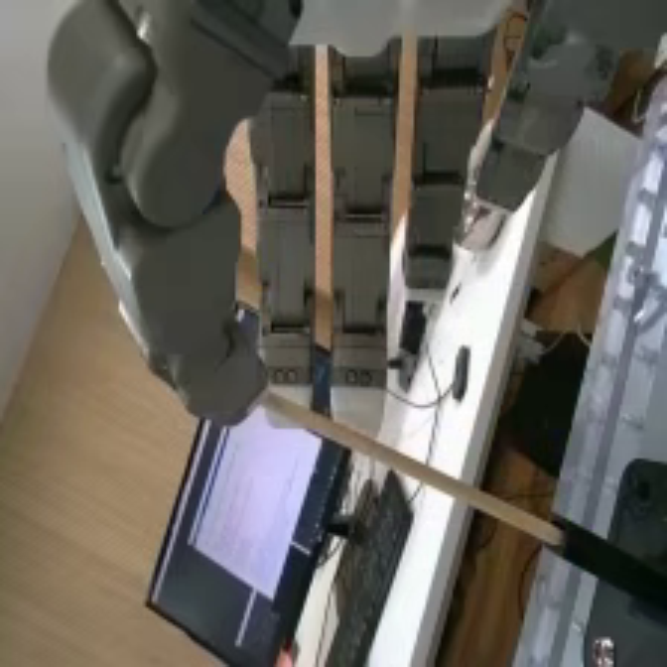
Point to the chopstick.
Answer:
[409, 466]

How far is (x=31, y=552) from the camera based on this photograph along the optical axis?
2.373 metres

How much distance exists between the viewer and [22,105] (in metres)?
1.929

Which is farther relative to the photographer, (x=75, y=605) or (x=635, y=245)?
(x=75, y=605)

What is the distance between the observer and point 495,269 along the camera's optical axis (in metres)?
0.603

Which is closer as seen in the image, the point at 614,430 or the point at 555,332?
the point at 614,430

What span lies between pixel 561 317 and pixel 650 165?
1502 millimetres

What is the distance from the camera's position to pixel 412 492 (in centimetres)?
65.0

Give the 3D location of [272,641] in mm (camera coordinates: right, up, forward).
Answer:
(-134, -480, 833)

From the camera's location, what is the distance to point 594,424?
0.214m

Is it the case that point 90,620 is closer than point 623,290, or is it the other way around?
point 623,290

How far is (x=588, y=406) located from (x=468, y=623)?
163.0cm

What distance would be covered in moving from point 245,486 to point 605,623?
30.66 inches

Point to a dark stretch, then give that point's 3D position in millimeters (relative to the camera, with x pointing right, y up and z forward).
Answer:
(602, 564), at (91, -60, 138)

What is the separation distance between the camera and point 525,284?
1.784 feet

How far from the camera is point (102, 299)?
8.340ft

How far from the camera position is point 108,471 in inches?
96.45

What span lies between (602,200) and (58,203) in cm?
269.6

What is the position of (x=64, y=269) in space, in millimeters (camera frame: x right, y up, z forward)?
(-1716, 295, 2536)
